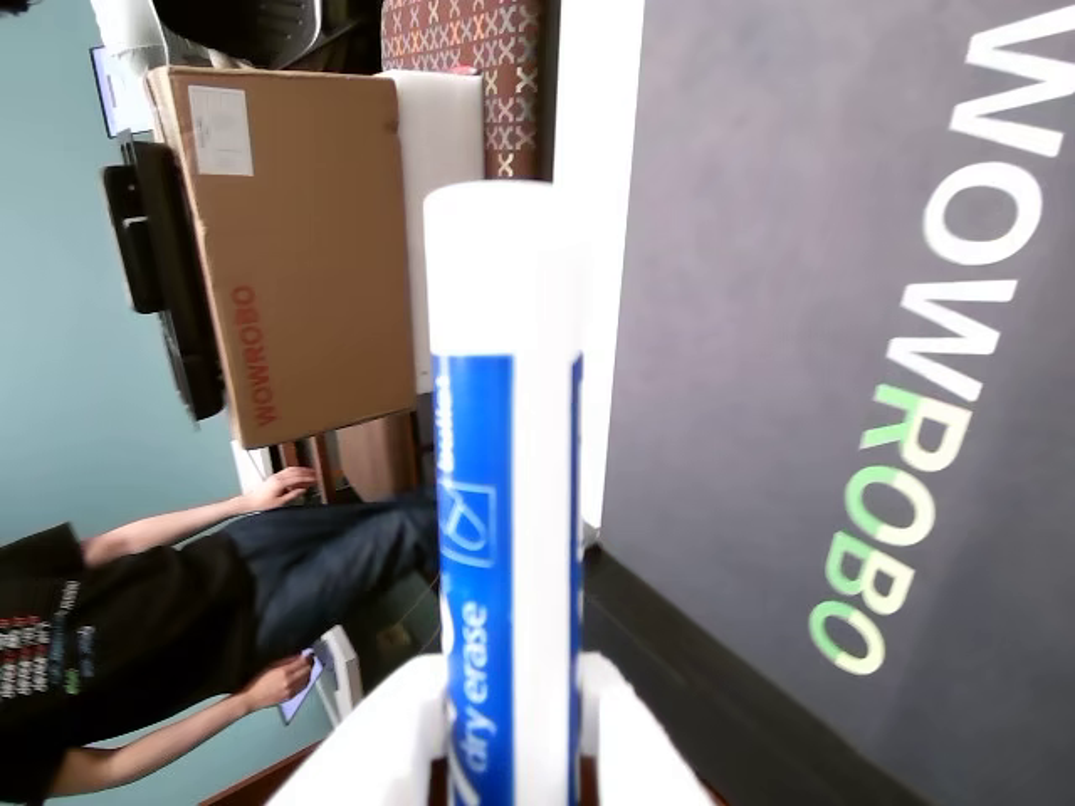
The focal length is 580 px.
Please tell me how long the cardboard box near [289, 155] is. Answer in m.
0.419 m
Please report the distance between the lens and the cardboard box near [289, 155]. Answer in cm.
60.3 cm
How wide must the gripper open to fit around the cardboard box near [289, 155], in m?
0.222 m
